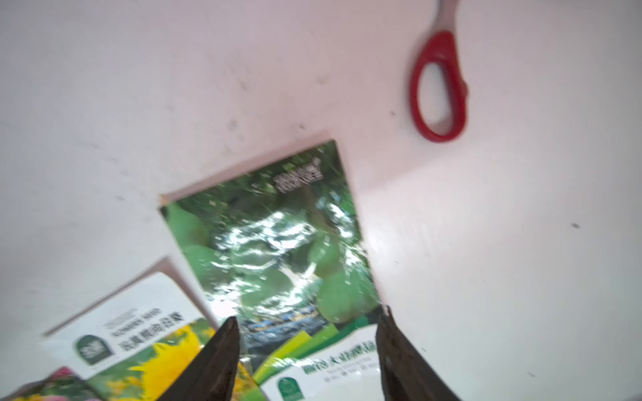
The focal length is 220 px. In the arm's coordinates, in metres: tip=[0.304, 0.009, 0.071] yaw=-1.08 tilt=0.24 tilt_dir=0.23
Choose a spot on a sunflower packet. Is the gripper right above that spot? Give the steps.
Sunflower packet: at (149, 347)
Going straight down, the gripper lands at: (306, 256)
Gap right in the image ≈ -0.119 m
Gap up in the image ≈ -0.069 m
Image right, in the arm's axes = (cos(yaw), sin(yaw)) = (cos(-1.08), sin(-1.08)) = (0.471, -0.882)
Image up, in the arm's axes = (-sin(yaw), cos(yaw)) = (0.882, 0.471)
Move = gap right * image right + gap up * image up = -0.119 * (0.471, -0.882) + (-0.069) * (0.882, 0.471) = (-0.117, 0.072) m
Target = tip + move = (0.304, 0.009) + (-0.117, 0.072) = (0.187, 0.081) m
Distance to move = sqrt((-0.117)^2 + 0.072^2) = 0.137 m
Lined up (within 0.02 m)? 0.137 >= 0.02, so no
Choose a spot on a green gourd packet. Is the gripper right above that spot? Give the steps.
Green gourd packet: at (278, 243)
Going straight down, the gripper lands at: (306, 256)
Gap right in the image ≈ -0.020 m
Gap up in the image ≈ 0.009 m
Image right, in the arm's axes = (cos(yaw), sin(yaw)) = (cos(-1.08), sin(-1.08)) = (0.471, -0.882)
Image up, in the arm's axes = (-sin(yaw), cos(yaw)) = (0.882, 0.471)
Move = gap right * image right + gap up * image up = -0.020 * (0.471, -0.882) + 0.009 * (0.882, 0.471) = (-0.001, 0.022) m
Target = tip + move = (0.304, 0.009) + (-0.001, 0.022) = (0.303, 0.031) m
Distance to move = sqrt((-0.001)^2 + 0.022^2) = 0.022 m
Lined up (within 0.02 m)? 0.022 >= 0.02, so no
